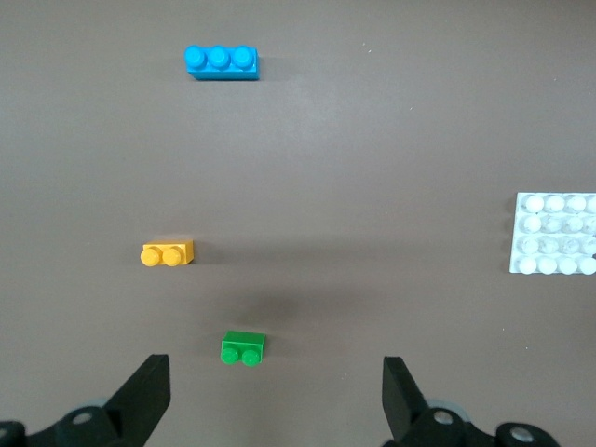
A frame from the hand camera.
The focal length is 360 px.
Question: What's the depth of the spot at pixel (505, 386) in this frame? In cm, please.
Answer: Its depth is about 60.0 centimetres.

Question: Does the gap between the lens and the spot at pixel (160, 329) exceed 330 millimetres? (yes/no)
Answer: Yes

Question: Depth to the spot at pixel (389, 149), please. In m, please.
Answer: Looks like 0.540 metres.

